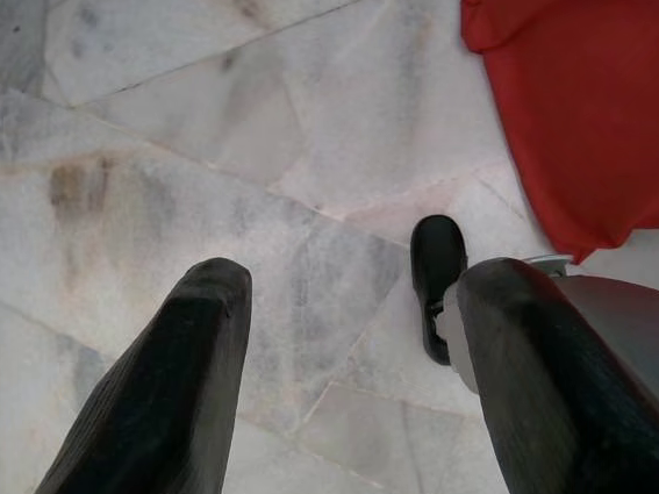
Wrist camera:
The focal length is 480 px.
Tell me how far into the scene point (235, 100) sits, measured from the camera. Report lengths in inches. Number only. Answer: 26
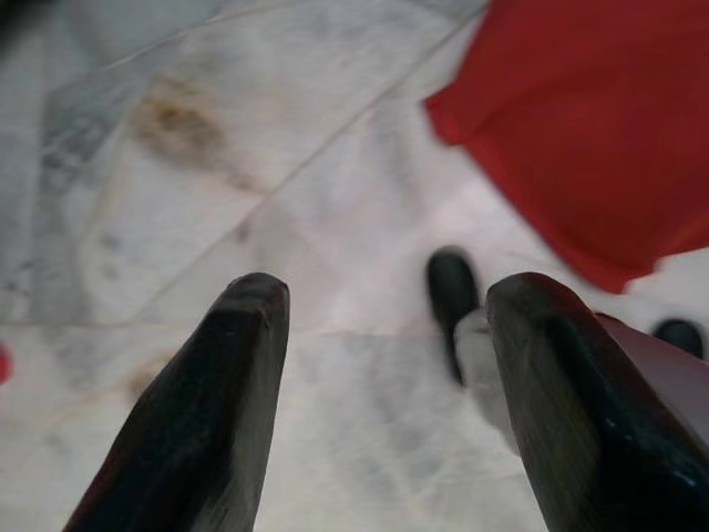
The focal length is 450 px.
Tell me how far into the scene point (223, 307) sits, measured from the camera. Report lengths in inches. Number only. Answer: 3
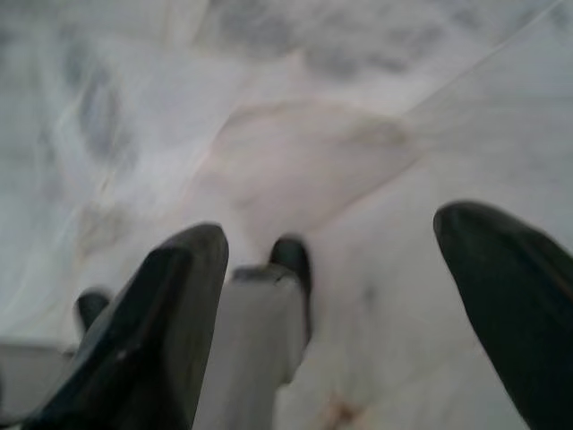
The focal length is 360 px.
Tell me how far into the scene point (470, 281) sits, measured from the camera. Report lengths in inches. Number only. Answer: 3
